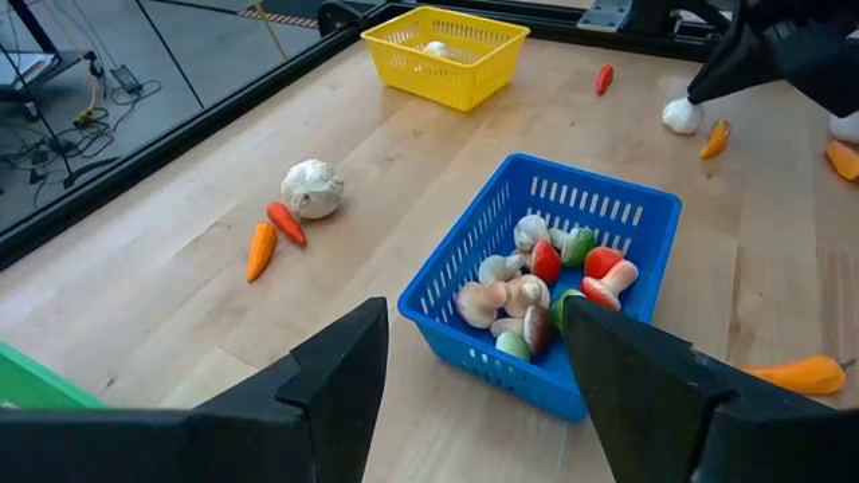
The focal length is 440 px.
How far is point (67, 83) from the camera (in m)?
2.750
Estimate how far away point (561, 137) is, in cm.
41.6
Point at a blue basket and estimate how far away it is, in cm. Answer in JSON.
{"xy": [573, 196], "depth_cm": 29.5}
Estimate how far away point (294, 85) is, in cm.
52.8
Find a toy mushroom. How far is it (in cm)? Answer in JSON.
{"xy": [529, 290], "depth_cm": 25.6}
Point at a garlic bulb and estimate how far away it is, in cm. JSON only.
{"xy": [312, 185], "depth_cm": 32.9}
